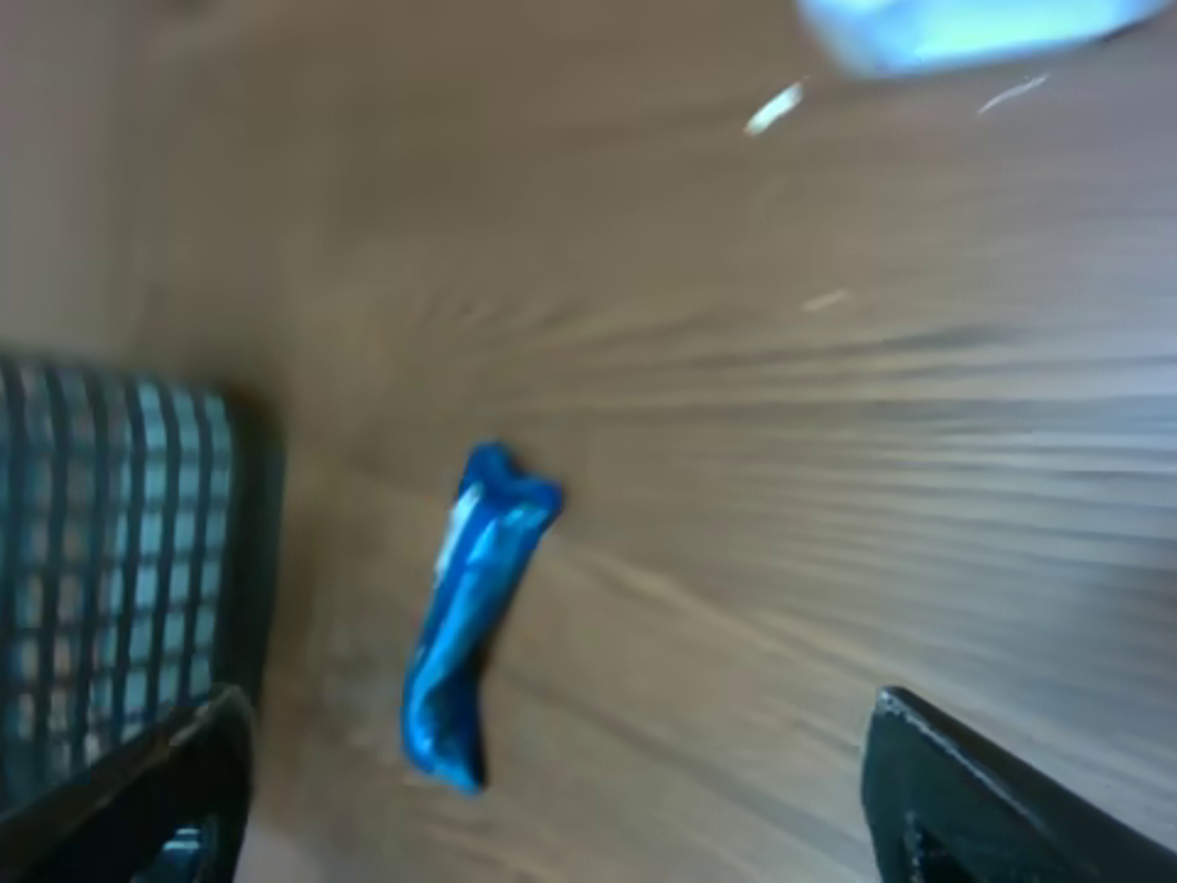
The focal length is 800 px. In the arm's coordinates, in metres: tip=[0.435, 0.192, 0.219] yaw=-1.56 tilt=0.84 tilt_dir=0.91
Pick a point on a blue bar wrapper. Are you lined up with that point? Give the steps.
Blue bar wrapper: pixel (508, 504)
Going straight down, the gripper lands at: (1006, 571)
Error right in the image ≈ -0.215 m
Error up in the image ≈ 0.017 m
Image right, in the arm's axes = (cos(yaw), sin(yaw)) = (cos(-1.56), sin(-1.56)) = (0.011, -1.000)
Image up, in the arm's axes = (-sin(yaw), cos(yaw)) = (1.000, 0.011)
Move = error right · image right + error up · image up = -0.215 · (0.011, -1.000) + 0.017 · (1.000, 0.011) = (0.015, 0.215) m
Goal = tip + move = (0.435, 0.192) + (0.015, 0.215) = (0.450, 0.407) m
Length of the move = √(0.015² + 0.215²) = 0.216 m
Lined up (within 0.02 m)? 0.216 ≥ 0.02, so no
